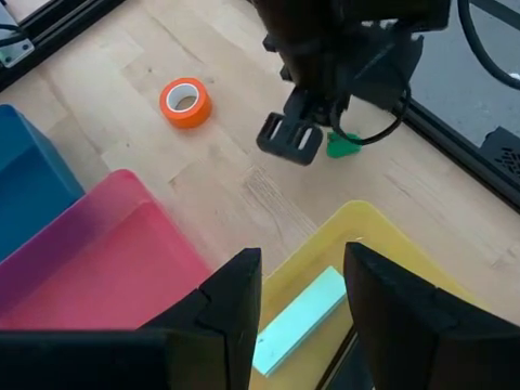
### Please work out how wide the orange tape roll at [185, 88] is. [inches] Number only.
2.3

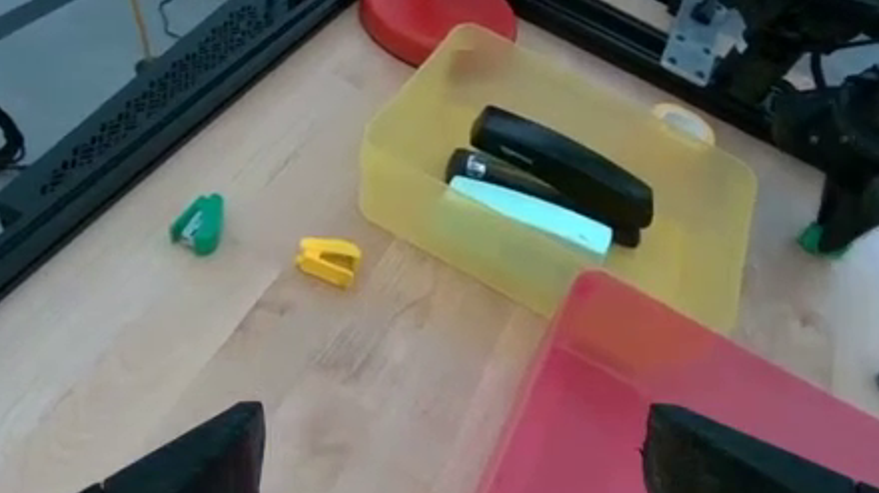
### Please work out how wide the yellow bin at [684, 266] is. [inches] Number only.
11.1

